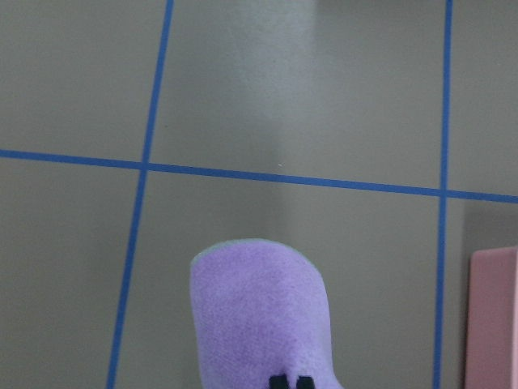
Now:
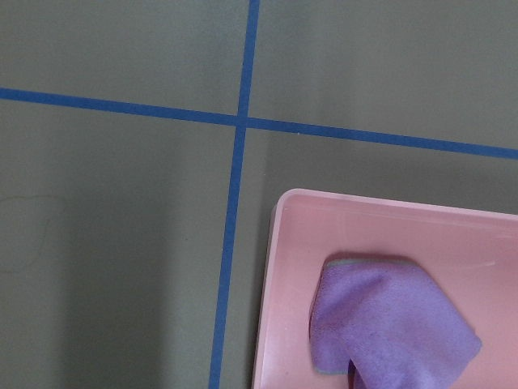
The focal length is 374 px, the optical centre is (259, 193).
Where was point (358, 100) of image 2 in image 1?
out of view
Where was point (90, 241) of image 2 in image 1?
[343, 283]
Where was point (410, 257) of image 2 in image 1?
out of view
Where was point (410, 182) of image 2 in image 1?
out of view
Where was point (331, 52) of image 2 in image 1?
[501, 141]
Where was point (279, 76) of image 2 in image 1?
[466, 160]
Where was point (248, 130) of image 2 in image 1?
[448, 199]
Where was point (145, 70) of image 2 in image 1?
[373, 160]
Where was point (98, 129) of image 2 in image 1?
[344, 201]
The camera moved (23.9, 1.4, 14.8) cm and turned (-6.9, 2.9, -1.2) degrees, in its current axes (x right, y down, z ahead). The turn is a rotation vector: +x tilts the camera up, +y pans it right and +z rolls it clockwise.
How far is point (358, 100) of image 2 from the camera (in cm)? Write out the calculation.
Same point in image 1: out of view, so can't triangulate
Depth ≈ 37.6 cm
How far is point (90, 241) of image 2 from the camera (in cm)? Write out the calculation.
Same point in image 1: (343, 283)
Lens distortion: small
With the camera's turn undone = (343, 283) rotated by (6.9, -2.9, 1.2) degrees = (320, 237)
Shift in x = 320 − 90 = 230 px
Pixels from centre = 320 − 259 = 61 px
Depth = (focal length × move right − pixels from centre × move ahead) / shift = (374 × 23.9 − 61 × 14.8) / 230 = (8938.6 − 902.8) / 230 = 8035.8 / 230 = 34.9 cm
